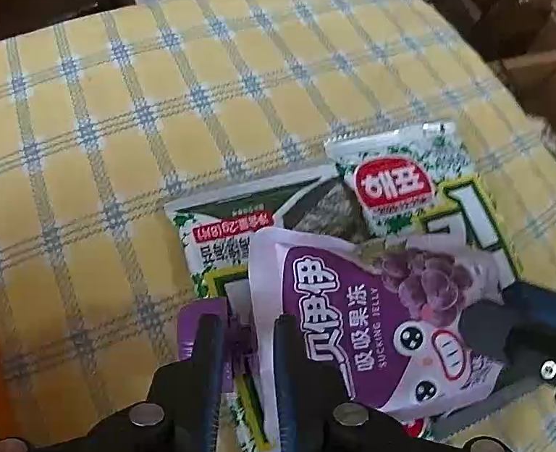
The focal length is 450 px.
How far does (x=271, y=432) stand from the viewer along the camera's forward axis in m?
0.14

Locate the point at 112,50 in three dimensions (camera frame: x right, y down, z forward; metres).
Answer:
(-0.089, -0.096, 0.219)

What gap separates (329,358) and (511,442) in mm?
114

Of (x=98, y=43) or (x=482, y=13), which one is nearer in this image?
(x=98, y=43)

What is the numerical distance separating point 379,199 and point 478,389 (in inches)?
3.65

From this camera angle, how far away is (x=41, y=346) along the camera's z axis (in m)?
0.15

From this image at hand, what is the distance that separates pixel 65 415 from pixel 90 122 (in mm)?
134

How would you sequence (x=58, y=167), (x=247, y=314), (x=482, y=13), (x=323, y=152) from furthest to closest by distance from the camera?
(x=482, y=13) > (x=323, y=152) > (x=58, y=167) > (x=247, y=314)

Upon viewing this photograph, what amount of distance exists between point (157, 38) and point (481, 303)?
209 millimetres

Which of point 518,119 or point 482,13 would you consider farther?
point 482,13

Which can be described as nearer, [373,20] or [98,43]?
[98,43]

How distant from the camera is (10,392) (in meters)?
0.14

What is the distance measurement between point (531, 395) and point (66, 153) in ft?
0.83

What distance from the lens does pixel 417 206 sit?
19.8 centimetres

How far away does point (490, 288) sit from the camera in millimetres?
152

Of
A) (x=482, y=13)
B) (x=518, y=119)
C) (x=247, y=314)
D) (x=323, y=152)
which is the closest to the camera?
(x=247, y=314)

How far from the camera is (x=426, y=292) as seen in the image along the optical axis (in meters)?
0.15

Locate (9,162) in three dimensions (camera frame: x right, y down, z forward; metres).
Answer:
(-0.126, -0.029, 0.182)

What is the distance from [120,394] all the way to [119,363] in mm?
12

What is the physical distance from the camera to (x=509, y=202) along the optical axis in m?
0.23

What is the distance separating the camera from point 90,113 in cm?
20.1

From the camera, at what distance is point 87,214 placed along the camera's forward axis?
18.0cm

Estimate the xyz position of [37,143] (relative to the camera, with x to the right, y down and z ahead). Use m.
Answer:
(-0.114, -0.039, 0.188)
